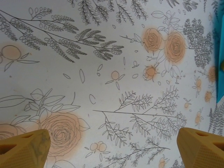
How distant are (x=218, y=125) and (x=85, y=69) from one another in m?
0.280

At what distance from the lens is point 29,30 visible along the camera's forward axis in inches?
4.12

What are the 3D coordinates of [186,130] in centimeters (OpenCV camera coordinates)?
(4.7, 2.8, 8.4)

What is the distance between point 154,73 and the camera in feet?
0.557

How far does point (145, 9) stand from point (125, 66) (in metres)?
0.069

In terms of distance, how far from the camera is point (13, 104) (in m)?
0.105

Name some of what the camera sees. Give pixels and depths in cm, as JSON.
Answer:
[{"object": "sheet", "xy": [199, 75], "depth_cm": 21.5}]

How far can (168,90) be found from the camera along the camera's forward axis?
185mm

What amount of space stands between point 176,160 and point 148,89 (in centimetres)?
13.2

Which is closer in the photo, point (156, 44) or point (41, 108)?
point (41, 108)

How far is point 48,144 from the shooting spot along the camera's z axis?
9.3 cm

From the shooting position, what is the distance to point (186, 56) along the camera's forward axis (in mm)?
195

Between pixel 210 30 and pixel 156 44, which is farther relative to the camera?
pixel 210 30

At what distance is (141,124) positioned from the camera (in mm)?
168

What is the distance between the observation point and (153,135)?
18.0cm

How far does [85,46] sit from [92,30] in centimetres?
1.6

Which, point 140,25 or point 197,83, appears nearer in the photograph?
point 140,25

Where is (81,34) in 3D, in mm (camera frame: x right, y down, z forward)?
(-26, -45, 123)
